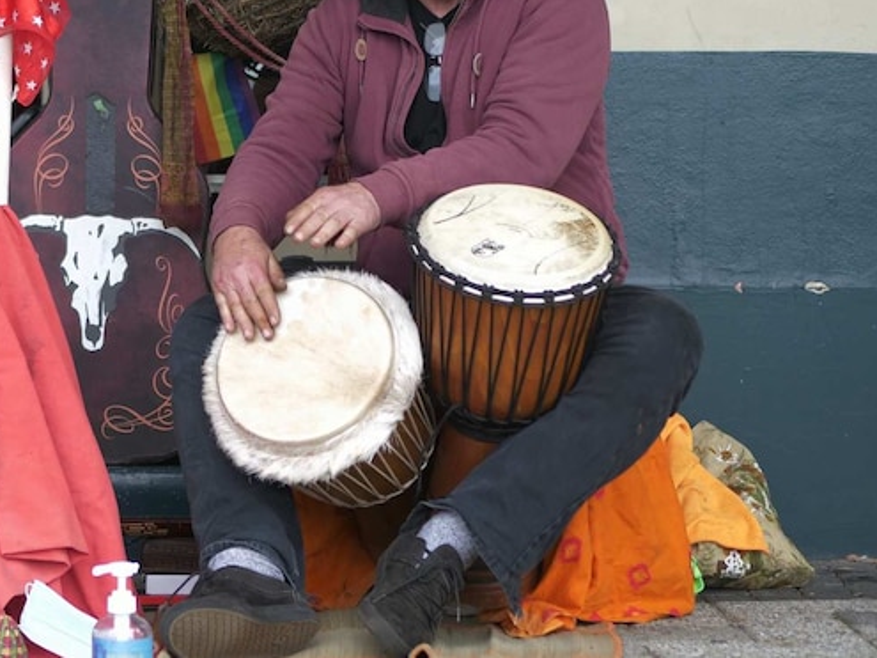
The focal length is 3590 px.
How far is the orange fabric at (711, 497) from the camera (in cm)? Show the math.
Edges: (668, 419), (762, 552)
Physical size ≈ 32.9 cm
Apparent size = √((762 - 668)² + (552 - 419)²) = 163 px
Distance from the camera = focal length · physical size / apparent size = 3590 · 32.9 / 163 = 724.6 cm
